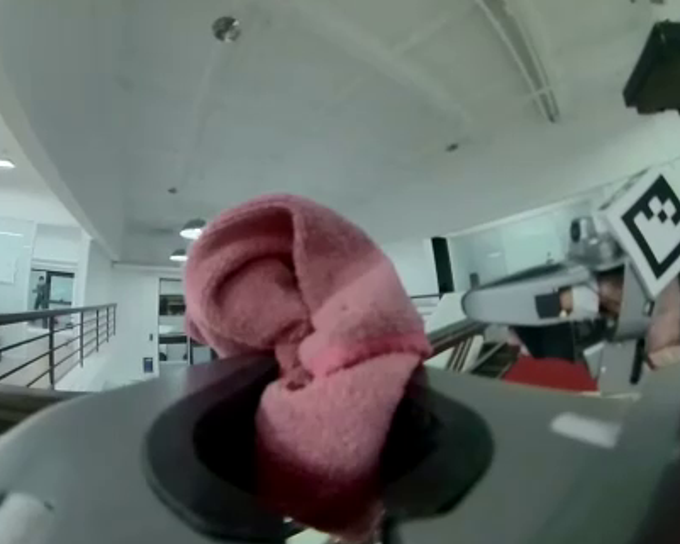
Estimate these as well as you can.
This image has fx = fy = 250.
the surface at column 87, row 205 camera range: 6.6 feet
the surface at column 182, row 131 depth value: 9.6 feet
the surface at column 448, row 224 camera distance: 15.7 feet
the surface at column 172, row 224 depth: 20.2 feet
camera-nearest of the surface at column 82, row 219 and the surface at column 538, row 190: the surface at column 82, row 219
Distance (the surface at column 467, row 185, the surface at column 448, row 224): 2.7 feet
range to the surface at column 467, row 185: 14.3 feet
